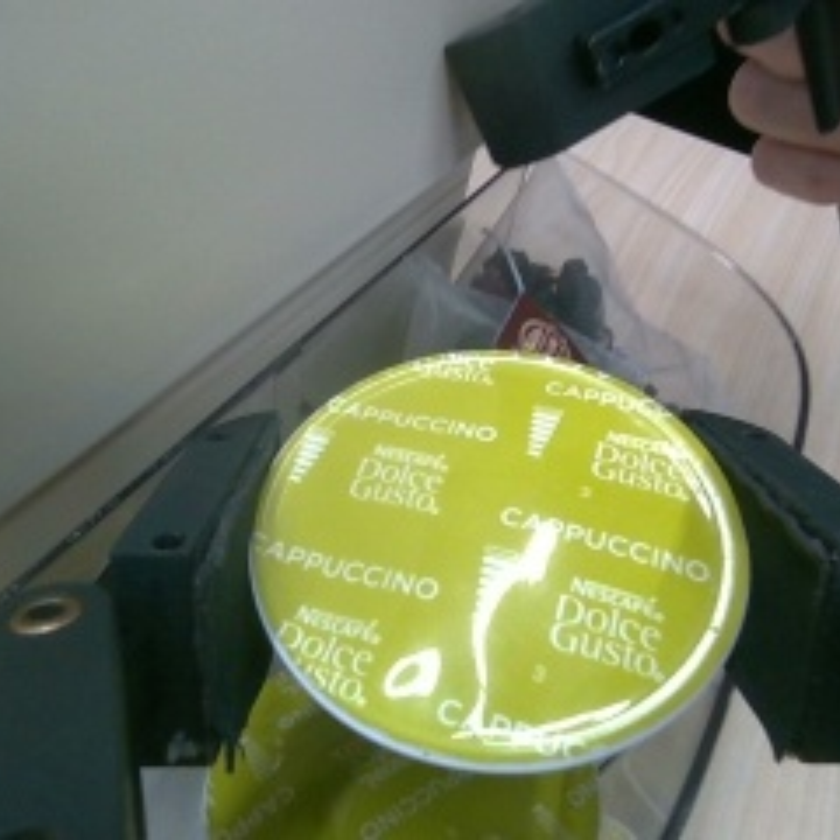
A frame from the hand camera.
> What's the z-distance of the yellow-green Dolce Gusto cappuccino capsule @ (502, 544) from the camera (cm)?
8.1
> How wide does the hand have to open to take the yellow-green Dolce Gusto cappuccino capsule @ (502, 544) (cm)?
5.1
